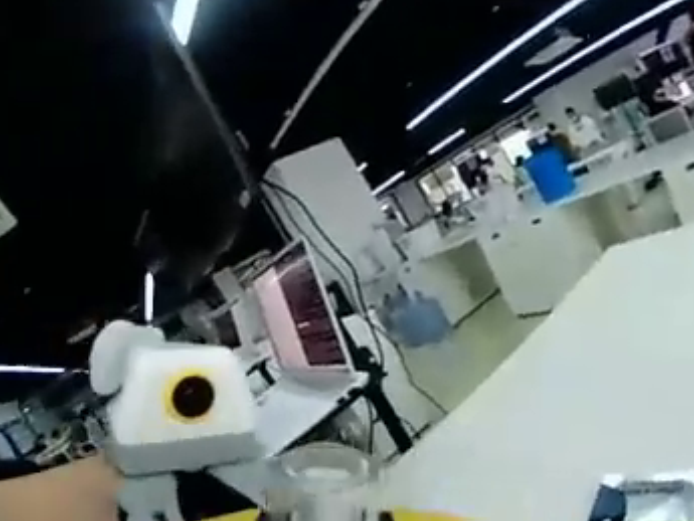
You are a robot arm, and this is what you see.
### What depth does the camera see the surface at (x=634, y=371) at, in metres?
0.462

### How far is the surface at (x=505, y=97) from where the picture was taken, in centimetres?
497.1

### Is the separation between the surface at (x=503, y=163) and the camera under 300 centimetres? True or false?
False

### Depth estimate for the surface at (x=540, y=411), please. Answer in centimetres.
52.0

